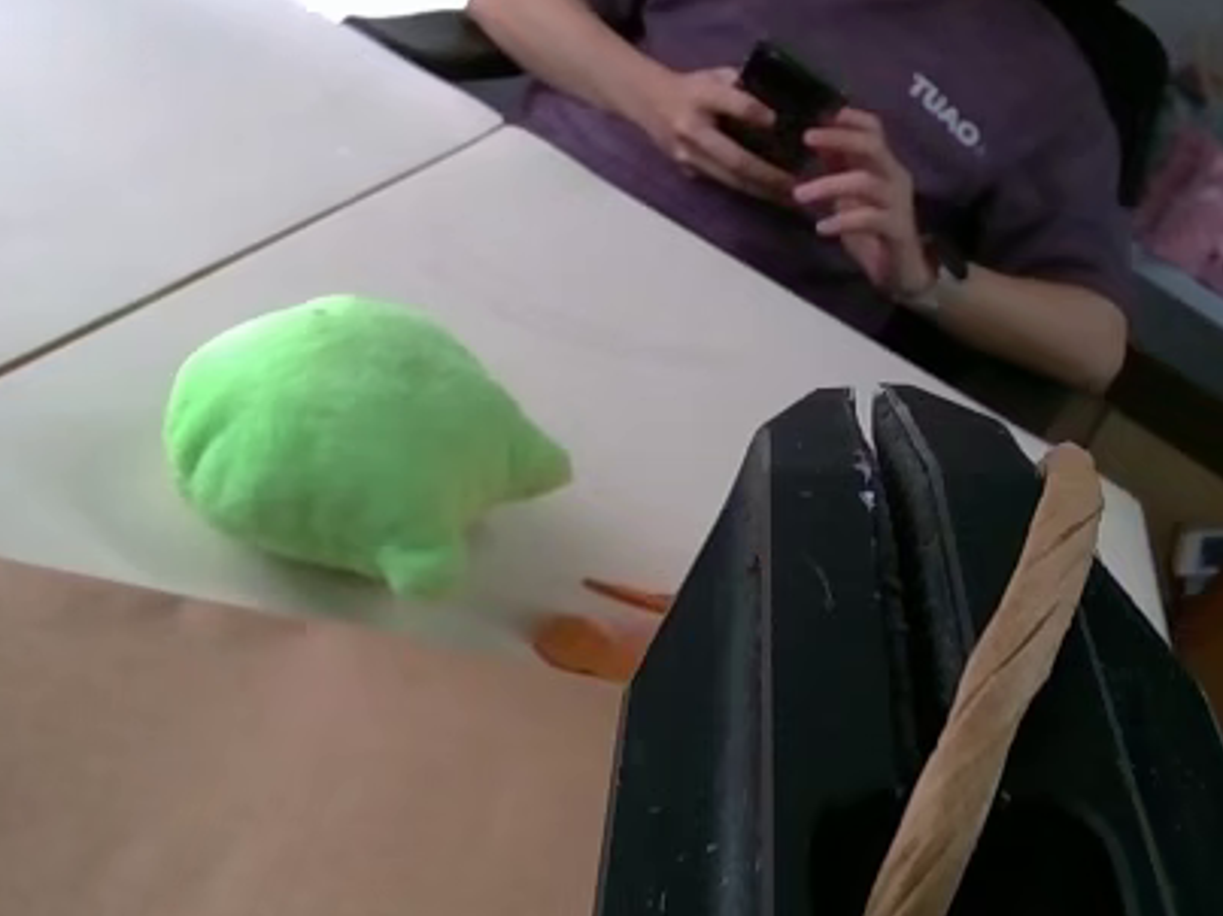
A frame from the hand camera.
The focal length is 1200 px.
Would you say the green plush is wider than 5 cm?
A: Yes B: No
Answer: A
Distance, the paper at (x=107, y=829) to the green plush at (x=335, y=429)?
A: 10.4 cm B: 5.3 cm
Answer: A
